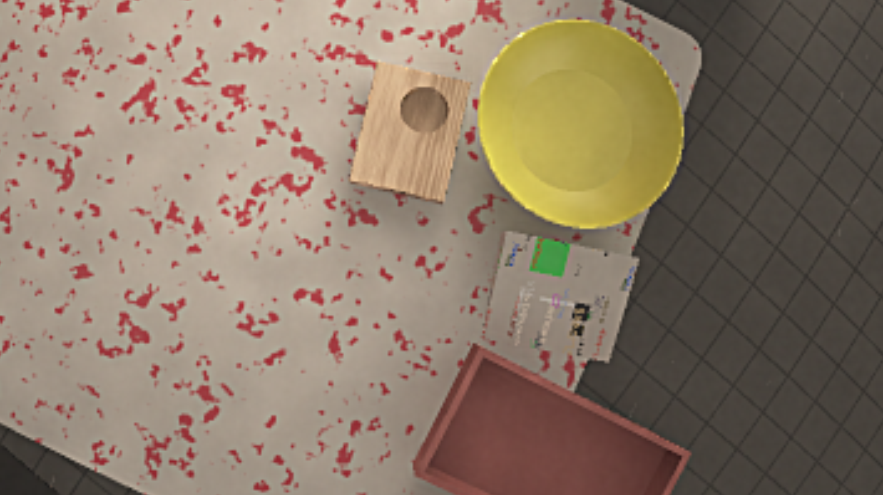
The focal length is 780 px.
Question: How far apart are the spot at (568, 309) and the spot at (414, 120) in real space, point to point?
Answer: 13.1 cm

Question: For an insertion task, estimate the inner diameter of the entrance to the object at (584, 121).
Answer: 10.9 cm

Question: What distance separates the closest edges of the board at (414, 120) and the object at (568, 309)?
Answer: 3.5 cm

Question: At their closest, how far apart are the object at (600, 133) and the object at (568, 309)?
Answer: 1.0 cm

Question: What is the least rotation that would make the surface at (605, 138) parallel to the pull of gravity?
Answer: 90 deg

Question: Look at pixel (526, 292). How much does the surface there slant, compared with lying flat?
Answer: 19 deg

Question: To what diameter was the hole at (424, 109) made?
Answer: 2.6 cm

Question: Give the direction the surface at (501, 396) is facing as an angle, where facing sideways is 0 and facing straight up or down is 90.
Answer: 90 deg

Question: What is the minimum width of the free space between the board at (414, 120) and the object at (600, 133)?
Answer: 1.1 cm

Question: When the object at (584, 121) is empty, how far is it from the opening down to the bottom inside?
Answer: 2.4 cm

